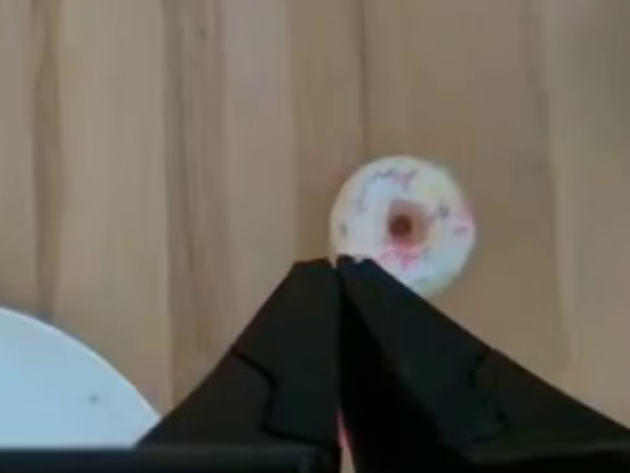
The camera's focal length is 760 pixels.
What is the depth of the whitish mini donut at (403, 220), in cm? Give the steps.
Physical size ≈ 4.9 cm
Edge pixels: (342, 188), (471, 251)
Size in the image = √((471 - 342)² + (251 - 188)²) = 144 px
Distance = focal length × physical size / size in the image = 760 × 4.9 / 144 = 25.9 cm
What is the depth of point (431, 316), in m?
0.084
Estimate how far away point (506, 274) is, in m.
0.287
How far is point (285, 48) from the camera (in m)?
0.292
